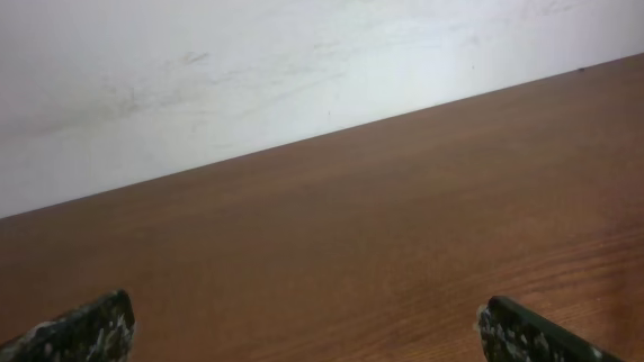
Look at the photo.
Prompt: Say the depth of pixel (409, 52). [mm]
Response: roughly 606mm

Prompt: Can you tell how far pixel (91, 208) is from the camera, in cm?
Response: roughly 56.4cm

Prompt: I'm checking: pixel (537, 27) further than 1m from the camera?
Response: no

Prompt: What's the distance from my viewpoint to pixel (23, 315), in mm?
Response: roughly 376mm

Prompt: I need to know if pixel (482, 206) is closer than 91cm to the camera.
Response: yes

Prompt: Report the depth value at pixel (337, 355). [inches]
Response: roughly 10.8in

